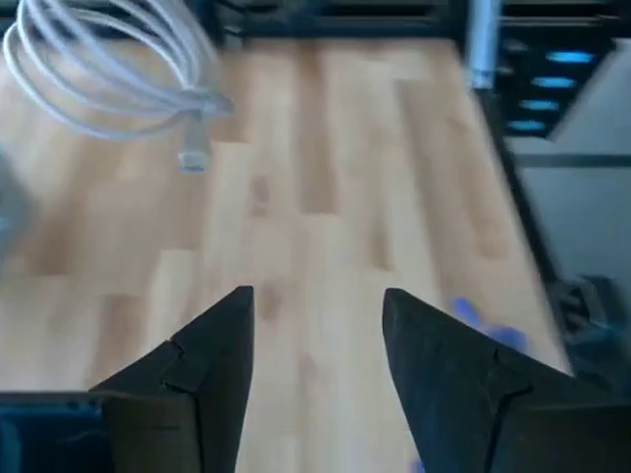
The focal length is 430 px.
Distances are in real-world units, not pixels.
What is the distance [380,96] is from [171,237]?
1.050ft

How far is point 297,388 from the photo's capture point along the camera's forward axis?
346mm

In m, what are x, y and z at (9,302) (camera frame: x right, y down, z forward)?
(-0.279, 0.061, 0.364)

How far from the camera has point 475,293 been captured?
15.98 inches

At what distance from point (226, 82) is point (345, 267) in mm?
305

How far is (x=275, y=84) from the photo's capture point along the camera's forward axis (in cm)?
55.2

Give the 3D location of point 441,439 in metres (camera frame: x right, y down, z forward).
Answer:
(0.022, 0.036, 0.077)

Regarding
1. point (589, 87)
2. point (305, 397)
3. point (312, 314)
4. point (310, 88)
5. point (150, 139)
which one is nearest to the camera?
point (305, 397)

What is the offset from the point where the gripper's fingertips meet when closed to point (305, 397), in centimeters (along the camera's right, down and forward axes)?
(-0.9, 11.0, 23.3)

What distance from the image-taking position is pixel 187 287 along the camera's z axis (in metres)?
0.387

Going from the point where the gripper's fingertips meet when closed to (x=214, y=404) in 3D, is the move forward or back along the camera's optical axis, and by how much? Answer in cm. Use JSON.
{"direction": "back", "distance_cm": 4.2}

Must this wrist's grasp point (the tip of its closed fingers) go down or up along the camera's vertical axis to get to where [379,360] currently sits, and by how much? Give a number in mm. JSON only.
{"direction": "down", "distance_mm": 85}

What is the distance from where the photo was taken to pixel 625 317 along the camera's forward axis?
347 mm

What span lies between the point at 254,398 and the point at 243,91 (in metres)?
0.379

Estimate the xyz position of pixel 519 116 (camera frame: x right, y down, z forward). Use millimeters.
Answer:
(338, -200, 738)

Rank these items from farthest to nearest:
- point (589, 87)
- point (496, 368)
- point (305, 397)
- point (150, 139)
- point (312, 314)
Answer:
point (589, 87) > point (150, 139) > point (312, 314) > point (305, 397) > point (496, 368)

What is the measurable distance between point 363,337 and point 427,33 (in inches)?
18.49

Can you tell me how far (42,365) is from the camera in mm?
338

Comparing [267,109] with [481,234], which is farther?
[267,109]

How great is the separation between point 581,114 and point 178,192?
1.904m

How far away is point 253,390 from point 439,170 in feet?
1.020

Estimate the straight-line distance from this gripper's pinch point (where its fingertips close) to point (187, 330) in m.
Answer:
0.041

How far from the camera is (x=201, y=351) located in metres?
0.070

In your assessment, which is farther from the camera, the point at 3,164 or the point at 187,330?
the point at 3,164

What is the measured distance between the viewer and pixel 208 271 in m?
0.398

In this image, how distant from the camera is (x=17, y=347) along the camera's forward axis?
13.54 inches

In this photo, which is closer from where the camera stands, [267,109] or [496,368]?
[496,368]
